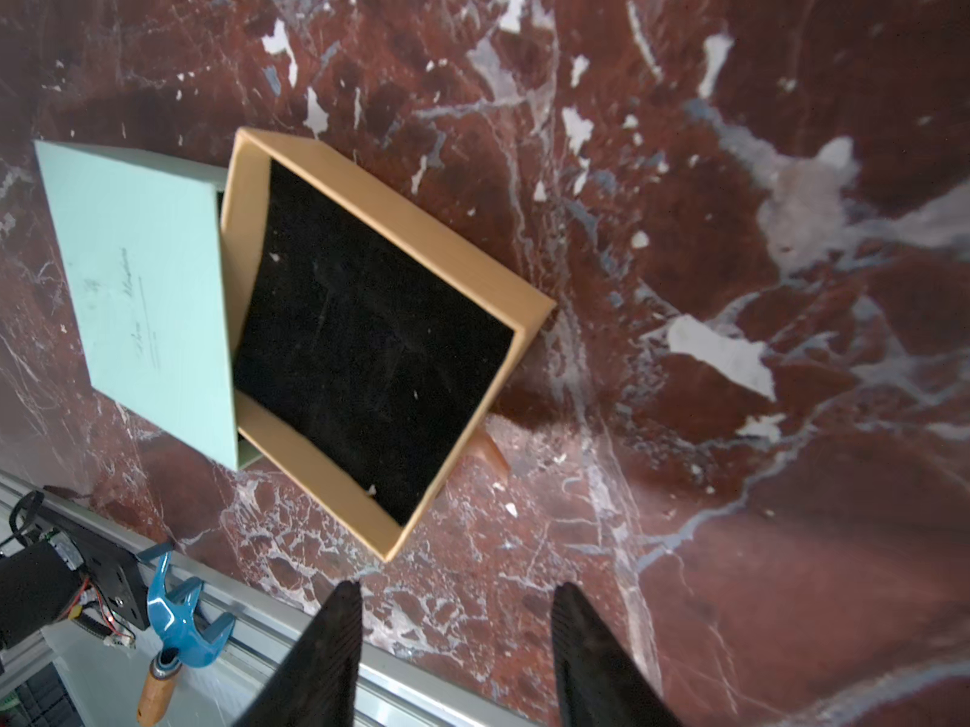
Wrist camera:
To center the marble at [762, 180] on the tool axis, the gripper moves 3 inches right and 3 inches up.
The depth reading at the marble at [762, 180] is 3 inches.
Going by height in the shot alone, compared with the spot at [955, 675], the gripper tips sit higher.
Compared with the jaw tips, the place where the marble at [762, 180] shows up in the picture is higher.
